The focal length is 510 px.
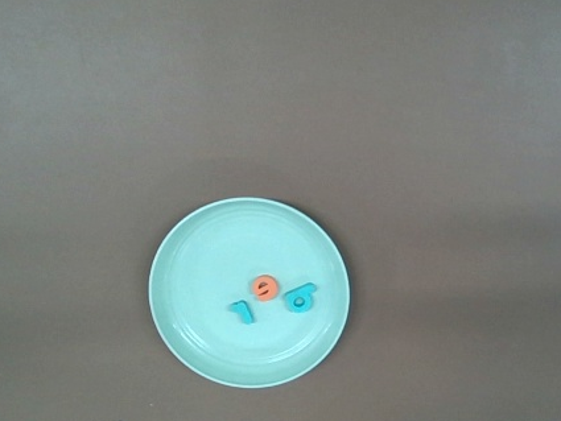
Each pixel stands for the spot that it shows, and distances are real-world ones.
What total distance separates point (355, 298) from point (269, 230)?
0.115 metres

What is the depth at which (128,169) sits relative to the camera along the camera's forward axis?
51.8cm

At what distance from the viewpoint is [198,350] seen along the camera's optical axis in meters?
0.533

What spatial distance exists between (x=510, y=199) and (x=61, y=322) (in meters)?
0.484

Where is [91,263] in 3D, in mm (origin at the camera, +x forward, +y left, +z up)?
(536, 194, -55)

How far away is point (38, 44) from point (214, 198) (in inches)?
8.48

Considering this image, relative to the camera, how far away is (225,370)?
0.531 meters

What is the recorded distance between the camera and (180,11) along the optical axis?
0.491m

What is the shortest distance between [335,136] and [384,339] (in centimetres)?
21.9

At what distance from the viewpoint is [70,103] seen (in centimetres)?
51.1

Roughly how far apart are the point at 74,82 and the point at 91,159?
7.3 cm

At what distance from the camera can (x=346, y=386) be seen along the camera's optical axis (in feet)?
1.779

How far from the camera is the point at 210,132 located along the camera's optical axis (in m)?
0.507

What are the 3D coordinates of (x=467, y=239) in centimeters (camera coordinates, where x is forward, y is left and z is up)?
(50.8, -19.1, -2.9)

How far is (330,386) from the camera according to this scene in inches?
21.39

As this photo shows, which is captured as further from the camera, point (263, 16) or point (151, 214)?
point (151, 214)

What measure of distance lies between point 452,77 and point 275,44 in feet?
0.555

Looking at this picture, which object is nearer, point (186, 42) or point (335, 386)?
point (186, 42)

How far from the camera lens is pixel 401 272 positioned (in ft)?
1.698

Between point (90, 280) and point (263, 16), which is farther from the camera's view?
point (90, 280)

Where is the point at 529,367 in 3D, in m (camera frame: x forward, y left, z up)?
(0.526, -0.271, -0.170)
